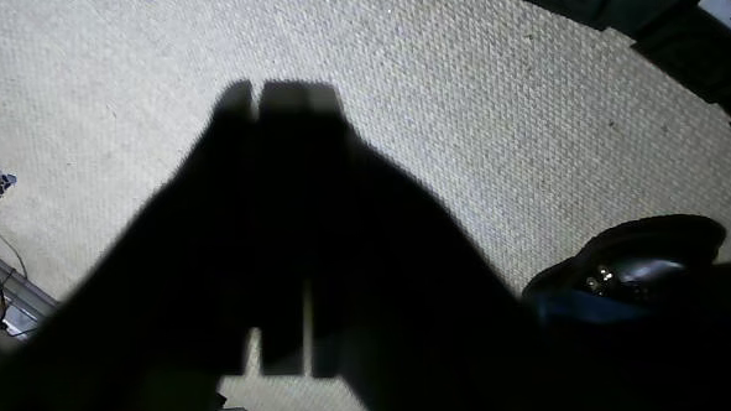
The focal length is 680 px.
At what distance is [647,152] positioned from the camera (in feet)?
2.575

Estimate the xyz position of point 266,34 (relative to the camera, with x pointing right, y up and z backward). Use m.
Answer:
(-0.122, 0.210, -0.812)

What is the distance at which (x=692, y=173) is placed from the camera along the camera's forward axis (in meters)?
0.787

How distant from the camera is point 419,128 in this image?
2.793ft

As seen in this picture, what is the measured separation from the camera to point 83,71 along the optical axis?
0.964 m

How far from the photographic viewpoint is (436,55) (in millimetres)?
764

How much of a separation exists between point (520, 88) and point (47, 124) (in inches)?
30.46

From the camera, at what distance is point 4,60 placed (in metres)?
1.002

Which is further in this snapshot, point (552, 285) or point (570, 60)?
point (552, 285)

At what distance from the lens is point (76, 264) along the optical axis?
143.0 cm

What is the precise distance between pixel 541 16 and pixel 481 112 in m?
0.144

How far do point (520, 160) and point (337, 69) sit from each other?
24.7cm

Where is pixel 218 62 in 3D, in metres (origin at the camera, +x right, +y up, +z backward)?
(-0.195, 0.188, -0.869)

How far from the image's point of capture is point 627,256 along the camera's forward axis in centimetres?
85.9

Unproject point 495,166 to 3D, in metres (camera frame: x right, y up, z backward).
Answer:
(0.158, 0.050, -0.864)

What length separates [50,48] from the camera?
950mm

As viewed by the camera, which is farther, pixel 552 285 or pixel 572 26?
pixel 552 285

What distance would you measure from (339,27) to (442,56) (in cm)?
12.1

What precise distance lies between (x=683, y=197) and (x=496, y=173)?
20.8cm

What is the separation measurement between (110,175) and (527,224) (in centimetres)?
69.4
